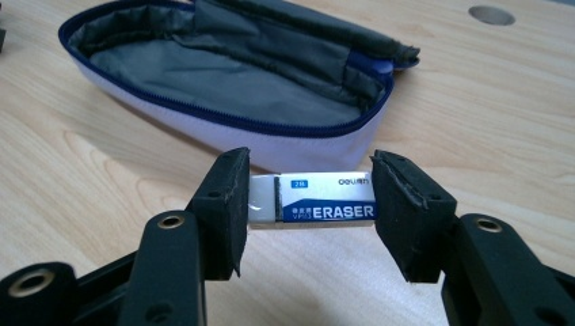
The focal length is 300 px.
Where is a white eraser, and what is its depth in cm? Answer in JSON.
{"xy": [319, 198], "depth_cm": 10.1}
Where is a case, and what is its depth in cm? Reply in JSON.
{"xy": [238, 67], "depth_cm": 24.4}
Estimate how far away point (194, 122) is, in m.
0.16
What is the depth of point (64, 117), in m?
0.21
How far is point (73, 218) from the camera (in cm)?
16.3
